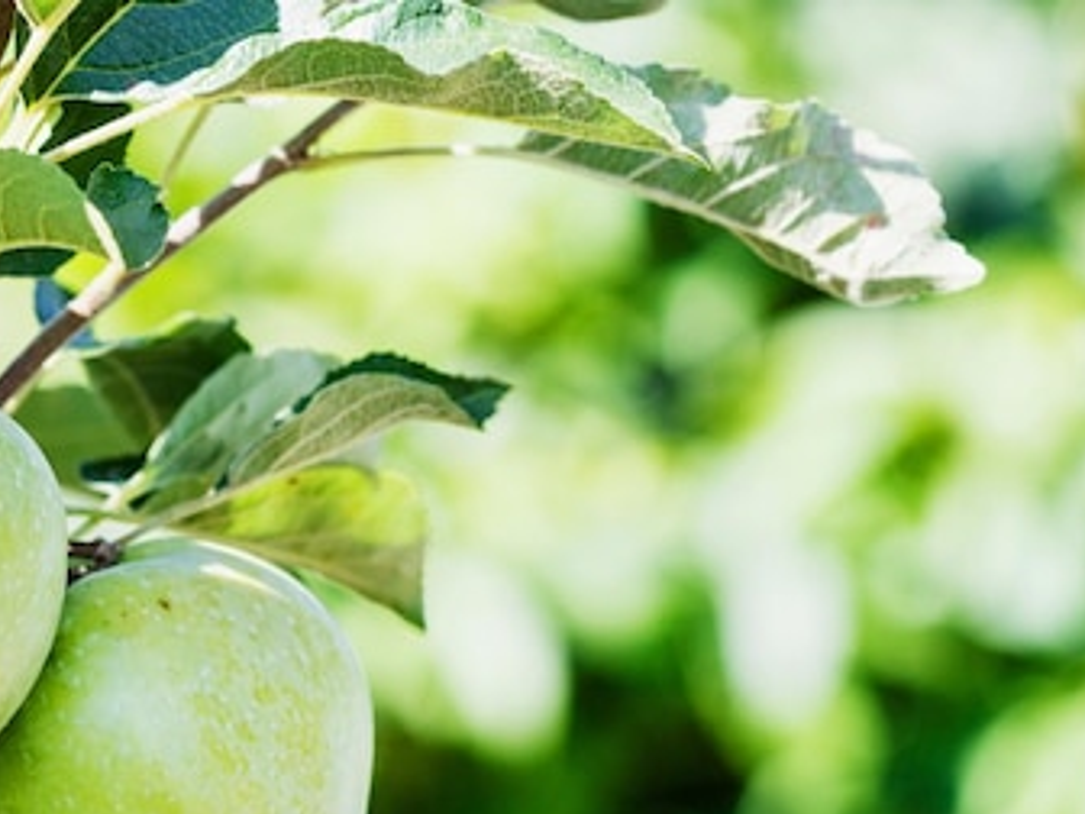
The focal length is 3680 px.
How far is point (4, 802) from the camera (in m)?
0.625
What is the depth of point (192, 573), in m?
0.645
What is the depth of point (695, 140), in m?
0.637
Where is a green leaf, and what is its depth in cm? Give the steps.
Position in the image: (789, 192)
Edges: (531, 137), (983, 269)
Size in the image = √((983 - 531)² + (269 - 137)²) = 471 px
Physical size ≈ 8.1 cm
Depth = focal length · physical size / size in the image = 3680 · 8.1 / 471 = 63.3 cm
